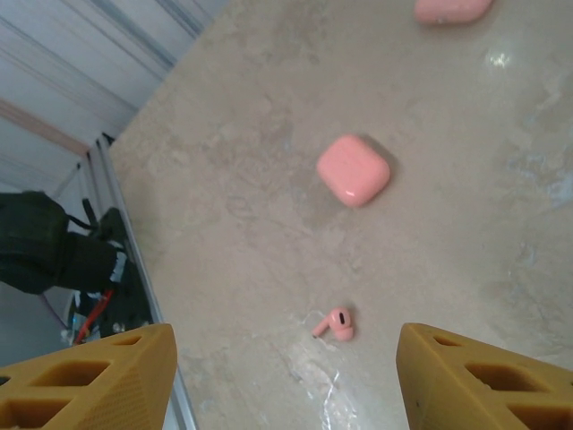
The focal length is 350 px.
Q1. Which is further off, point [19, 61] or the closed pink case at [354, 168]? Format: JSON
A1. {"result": "point [19, 61]"}

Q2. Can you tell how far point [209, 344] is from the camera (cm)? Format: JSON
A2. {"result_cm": 31.0}

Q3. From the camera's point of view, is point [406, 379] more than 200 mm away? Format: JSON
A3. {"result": false}

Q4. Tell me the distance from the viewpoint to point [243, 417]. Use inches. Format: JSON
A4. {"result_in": 10.4}

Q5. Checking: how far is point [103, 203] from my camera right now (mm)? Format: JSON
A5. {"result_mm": 533}

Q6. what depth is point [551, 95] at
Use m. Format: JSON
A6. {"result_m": 0.224}

